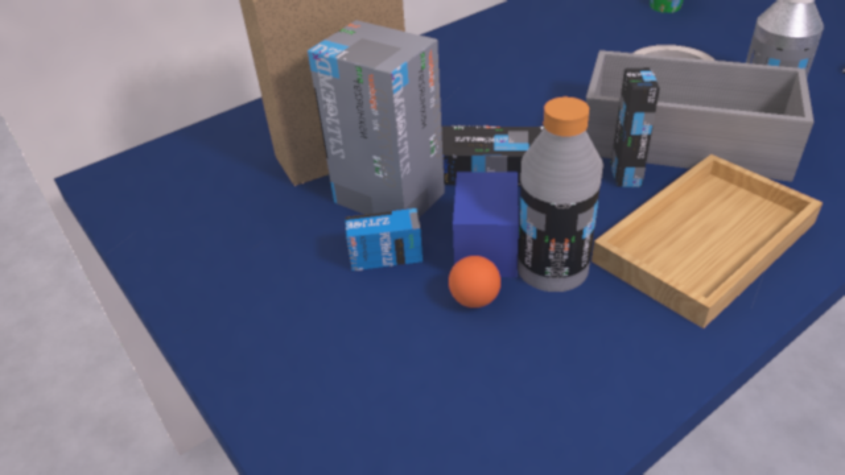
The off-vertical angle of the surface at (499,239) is 0°.
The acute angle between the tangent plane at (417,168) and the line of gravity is 0°.
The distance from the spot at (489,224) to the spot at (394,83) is 12.9 cm.
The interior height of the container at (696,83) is 5.8 cm.
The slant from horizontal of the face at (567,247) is 90°.
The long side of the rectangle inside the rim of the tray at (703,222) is 15.7 cm.
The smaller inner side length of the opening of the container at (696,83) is 8.5 cm.
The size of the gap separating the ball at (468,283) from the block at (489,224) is 0.6 cm.
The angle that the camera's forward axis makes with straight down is 49°.
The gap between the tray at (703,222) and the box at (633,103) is 3.0 cm.
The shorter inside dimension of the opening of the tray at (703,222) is 9.0 cm.
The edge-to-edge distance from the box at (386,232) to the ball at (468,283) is 4.2 cm.
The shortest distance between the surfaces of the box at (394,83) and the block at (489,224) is 3.4 cm.
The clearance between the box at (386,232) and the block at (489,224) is 2.8 cm.
